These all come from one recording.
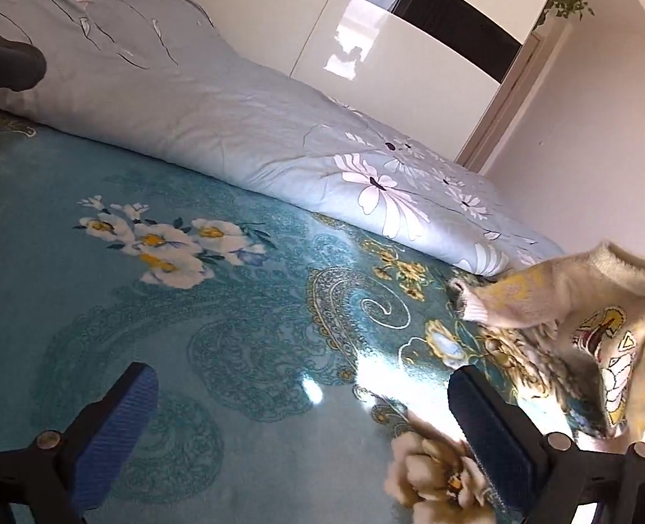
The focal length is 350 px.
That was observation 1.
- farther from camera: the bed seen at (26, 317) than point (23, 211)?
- No.
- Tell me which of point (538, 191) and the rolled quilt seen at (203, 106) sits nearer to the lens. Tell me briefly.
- The rolled quilt seen at (203, 106) is nearer the lens.
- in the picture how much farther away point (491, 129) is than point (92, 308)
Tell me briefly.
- My estimate is 287.4 cm.
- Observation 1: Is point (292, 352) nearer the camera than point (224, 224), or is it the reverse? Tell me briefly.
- Point (292, 352) is nearer the lens.
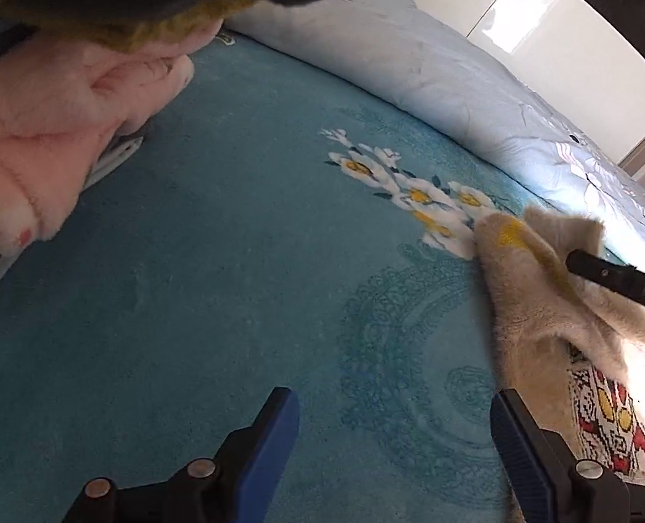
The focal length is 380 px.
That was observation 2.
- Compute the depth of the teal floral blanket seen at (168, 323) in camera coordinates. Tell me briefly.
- Maybe 17.4 cm.
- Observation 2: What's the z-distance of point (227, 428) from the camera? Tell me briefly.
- 15.2 cm.
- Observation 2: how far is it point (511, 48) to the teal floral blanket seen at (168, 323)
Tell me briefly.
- Approximately 176.9 cm.
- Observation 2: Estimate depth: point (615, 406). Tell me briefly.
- Estimated at 23.2 cm.
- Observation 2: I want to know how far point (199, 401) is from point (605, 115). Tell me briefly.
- 199.2 cm or so.
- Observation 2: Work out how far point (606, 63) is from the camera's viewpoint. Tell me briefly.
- 120.3 cm or so.
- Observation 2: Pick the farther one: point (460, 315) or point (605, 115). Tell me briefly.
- Point (605, 115) is the farther one.
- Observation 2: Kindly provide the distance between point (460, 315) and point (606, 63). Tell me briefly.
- 178.5 cm or so.
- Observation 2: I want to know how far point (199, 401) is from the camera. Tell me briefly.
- Approximately 15.5 cm.
